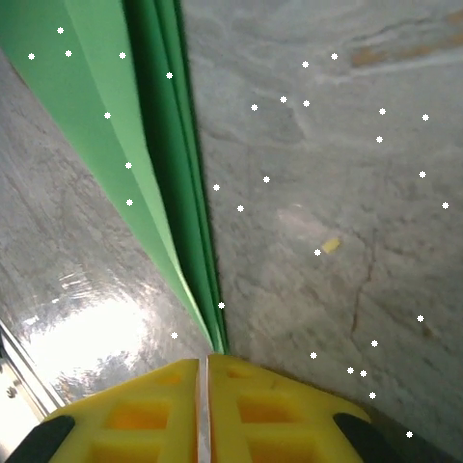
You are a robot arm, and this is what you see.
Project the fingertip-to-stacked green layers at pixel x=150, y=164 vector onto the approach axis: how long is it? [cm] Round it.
2 centimeters in the pointing direction.
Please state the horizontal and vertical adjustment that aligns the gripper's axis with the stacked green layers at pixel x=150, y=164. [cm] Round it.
About 1 centimeter to the left and 5 centimeters up.
